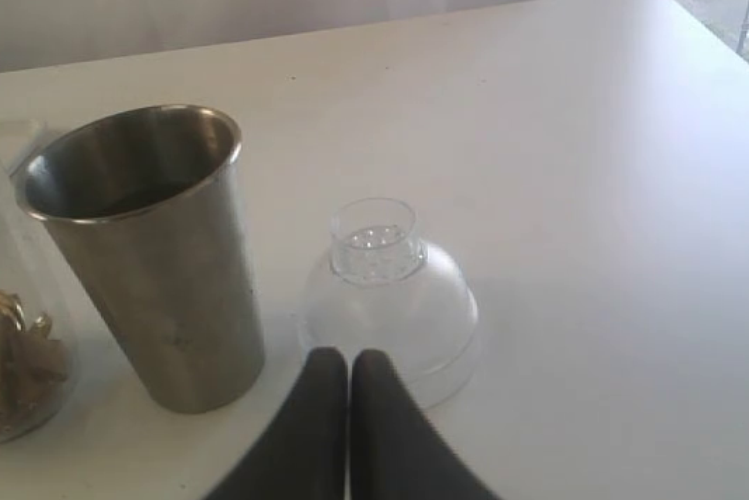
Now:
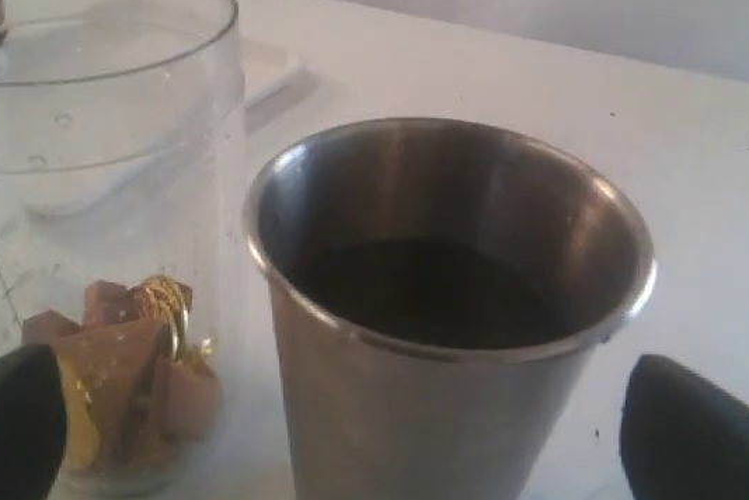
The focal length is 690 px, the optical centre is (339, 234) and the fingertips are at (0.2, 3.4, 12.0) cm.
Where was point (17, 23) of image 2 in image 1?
out of view
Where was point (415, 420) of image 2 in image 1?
[155, 257]
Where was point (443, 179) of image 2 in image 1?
[131, 148]
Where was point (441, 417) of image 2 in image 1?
[166, 248]
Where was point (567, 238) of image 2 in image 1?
[207, 148]
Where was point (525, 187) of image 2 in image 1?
[173, 133]
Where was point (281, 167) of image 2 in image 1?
[32, 170]
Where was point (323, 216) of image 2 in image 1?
[73, 194]
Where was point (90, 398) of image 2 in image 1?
out of view
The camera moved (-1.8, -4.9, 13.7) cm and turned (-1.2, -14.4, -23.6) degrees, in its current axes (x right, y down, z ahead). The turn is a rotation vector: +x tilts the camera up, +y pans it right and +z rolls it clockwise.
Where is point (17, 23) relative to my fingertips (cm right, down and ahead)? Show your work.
In image 1: out of view, so can't triangulate
Estimated depth ≈ 20.9 cm
Right of the camera ≈ -9.6 cm
Down from the camera ≈ -6.3 cm
From the fingertips = (right, down, depth) − fingertips = (-9.6, -6.3, 20.9) − (0.2, 3.4, 12.0) = (-9.8, -9.7, 8.9) cm
Would the fingertips close on that exact spot? no
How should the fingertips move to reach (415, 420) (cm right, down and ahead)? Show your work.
In image 1: (155, 257)
Lens distortion: small
With the camera's turn undone = (155, 257) rotated by (1.2, 14.4, 23.6) degrees = (337, 204)
Shift in y = 204 − 420 = -216 px
Pixels from centre = 204 − 234 = -30 px
Depth = (focal length × move down − pixels from centre × move ahead) ÷ shift = (690 × (-4.9) − (-30) × 13.7) ÷ (-216) = (-3381 − (-411)) ÷ (-216) = -2970 ÷ (-216) = 13.8 cm
Right of the camera = (x − centre x) × depth ÷ focal length = (415 − 339) × 13.8 ÷ 690 = 1.5 cm
Down from the camera = (y − centre y) × depth ÷ focal length = (420 − 234) × 13.8 ÷ 690 = 3.7 cm
From the fingertips = (right, down, depth) − fingertips = (1.5, 3.7, 13.8) − (0.2, 3.4, 12.0) = (1.3, 0.3, 1.8) cm
Would the fingertips close on that exact spot? no
